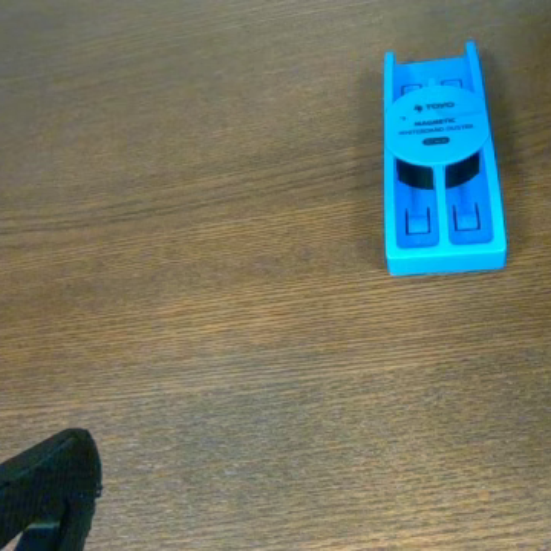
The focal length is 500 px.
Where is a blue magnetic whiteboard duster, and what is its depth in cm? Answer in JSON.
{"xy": [444, 208], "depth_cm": 22.2}
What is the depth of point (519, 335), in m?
0.210
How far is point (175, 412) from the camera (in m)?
0.218
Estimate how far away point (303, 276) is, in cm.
24.3
